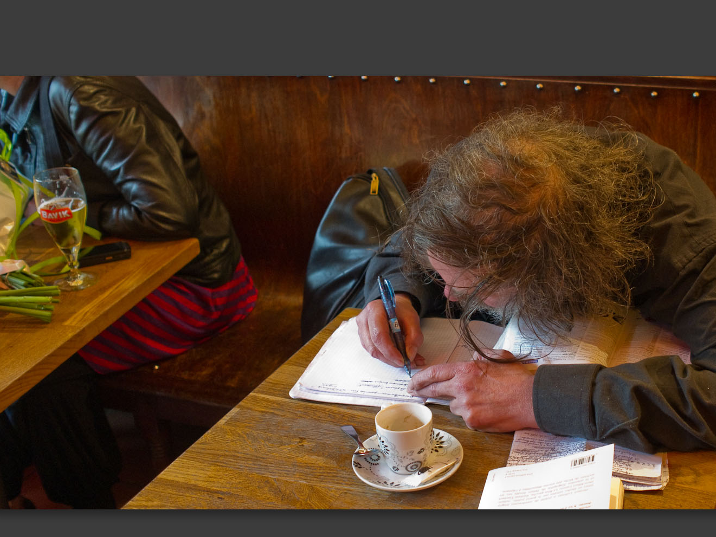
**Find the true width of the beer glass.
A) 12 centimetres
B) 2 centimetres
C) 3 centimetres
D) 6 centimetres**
D

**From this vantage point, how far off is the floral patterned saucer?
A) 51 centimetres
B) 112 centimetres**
B

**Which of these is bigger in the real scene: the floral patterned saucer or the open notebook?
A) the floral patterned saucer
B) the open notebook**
B

